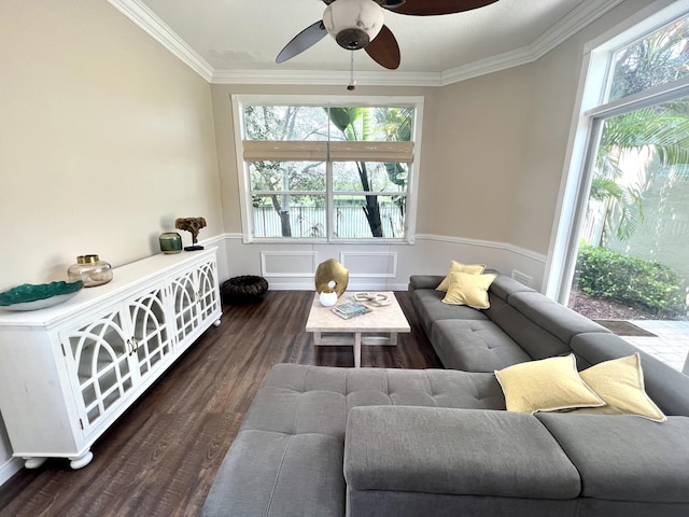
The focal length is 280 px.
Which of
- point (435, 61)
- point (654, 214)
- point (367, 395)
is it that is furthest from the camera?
point (435, 61)

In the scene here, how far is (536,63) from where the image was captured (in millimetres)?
2781

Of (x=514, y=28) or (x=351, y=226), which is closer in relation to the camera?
(x=514, y=28)

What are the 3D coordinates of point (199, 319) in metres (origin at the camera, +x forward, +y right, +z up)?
(2.56, -1.34, -0.56)

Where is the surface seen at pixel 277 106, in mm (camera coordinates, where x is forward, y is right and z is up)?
(3691, -901, 2039)

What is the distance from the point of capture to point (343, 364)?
2318 millimetres

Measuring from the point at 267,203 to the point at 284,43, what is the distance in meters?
1.89

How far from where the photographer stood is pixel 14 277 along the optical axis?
144 cm

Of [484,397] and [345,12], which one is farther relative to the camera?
[484,397]

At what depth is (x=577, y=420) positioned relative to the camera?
979mm

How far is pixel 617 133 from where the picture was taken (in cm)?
211

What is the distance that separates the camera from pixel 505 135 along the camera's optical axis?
3.12 meters

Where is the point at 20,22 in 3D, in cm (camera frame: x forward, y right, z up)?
(144, -169, 123)

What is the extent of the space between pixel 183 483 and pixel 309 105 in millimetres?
3879

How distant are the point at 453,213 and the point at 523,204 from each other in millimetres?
854

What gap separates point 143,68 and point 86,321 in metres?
2.16

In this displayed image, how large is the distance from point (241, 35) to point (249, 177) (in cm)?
163

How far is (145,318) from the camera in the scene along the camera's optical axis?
1.87 m

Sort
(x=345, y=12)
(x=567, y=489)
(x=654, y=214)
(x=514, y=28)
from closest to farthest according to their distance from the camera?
1. (x=567, y=489)
2. (x=345, y=12)
3. (x=654, y=214)
4. (x=514, y=28)

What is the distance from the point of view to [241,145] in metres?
3.70

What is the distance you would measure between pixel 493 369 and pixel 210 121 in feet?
13.2

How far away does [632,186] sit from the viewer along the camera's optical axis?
200cm

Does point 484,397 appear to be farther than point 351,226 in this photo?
No
